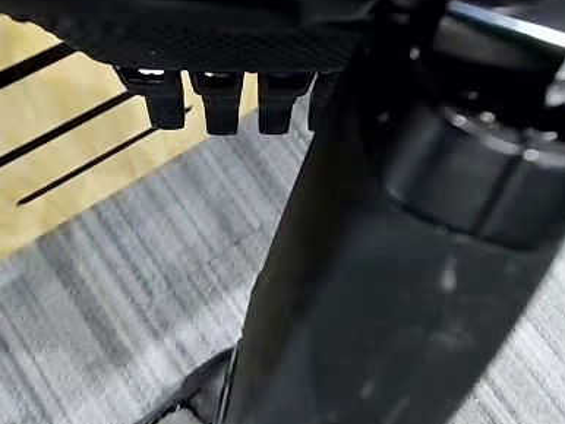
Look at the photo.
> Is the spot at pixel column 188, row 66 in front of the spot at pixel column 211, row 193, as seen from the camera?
yes
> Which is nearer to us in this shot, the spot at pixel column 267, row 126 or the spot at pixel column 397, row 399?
spot at pixel column 397, row 399
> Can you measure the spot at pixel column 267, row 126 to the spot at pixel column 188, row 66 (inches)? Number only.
3.2
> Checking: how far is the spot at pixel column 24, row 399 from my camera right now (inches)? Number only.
20.8
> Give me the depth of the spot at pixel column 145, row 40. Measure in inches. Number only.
2.6
